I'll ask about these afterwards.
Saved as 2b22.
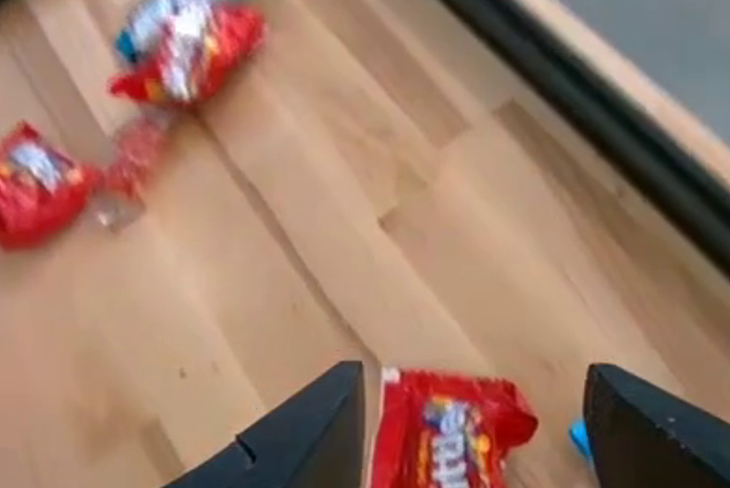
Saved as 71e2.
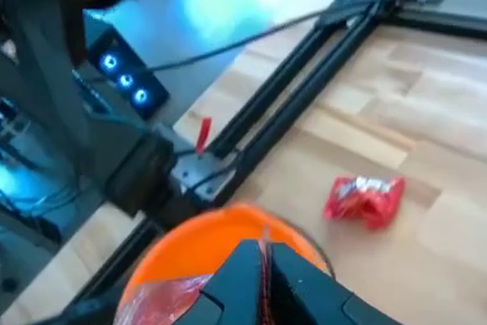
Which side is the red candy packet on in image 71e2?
right

